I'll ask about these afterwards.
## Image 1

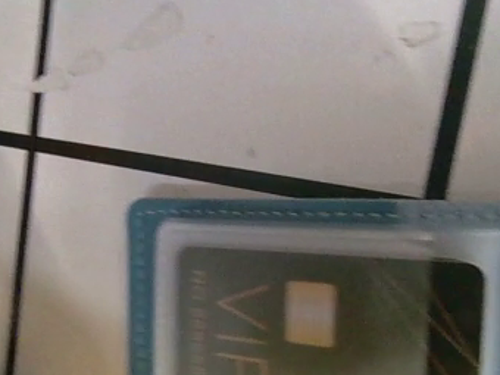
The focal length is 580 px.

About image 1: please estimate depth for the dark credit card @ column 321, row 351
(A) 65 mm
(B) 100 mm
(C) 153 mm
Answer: B
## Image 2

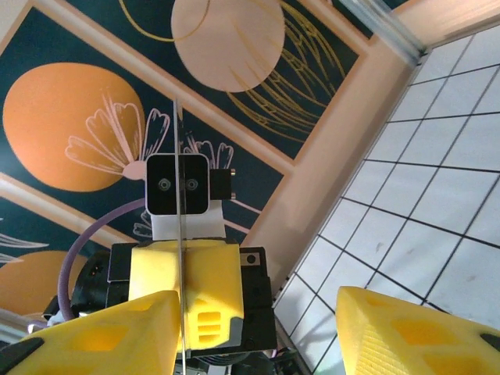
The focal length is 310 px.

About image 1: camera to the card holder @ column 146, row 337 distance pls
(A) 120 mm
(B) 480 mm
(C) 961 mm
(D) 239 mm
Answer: A
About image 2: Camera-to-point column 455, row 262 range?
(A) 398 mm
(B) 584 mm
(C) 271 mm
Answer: A
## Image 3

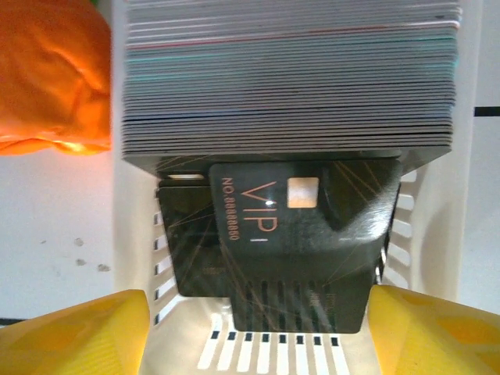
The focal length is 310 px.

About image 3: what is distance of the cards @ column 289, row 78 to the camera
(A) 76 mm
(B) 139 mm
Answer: A
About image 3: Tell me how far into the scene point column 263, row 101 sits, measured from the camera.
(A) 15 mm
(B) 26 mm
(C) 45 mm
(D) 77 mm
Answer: D
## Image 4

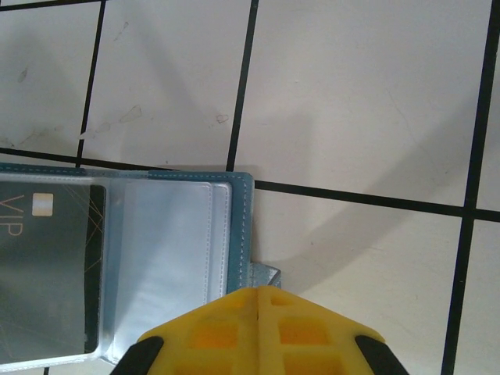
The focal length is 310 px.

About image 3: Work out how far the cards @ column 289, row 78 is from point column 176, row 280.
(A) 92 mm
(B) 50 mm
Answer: A
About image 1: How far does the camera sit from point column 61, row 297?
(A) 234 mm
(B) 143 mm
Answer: B
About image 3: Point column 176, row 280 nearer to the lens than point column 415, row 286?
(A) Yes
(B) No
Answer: B
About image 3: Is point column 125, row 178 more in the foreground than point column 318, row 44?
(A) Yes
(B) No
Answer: B
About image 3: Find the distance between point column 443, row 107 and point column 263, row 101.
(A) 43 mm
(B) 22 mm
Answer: A
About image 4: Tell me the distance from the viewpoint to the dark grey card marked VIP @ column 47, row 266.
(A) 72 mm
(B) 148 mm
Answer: B
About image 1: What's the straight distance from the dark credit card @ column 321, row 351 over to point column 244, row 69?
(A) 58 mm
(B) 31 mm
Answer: A
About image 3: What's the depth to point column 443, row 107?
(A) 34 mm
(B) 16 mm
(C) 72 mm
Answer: C
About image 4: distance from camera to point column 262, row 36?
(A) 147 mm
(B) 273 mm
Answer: A
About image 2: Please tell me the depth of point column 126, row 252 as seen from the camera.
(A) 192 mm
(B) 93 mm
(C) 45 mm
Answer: A
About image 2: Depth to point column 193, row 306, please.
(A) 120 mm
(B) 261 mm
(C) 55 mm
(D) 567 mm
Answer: A
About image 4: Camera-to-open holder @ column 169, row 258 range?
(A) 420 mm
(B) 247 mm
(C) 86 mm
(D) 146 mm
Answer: D
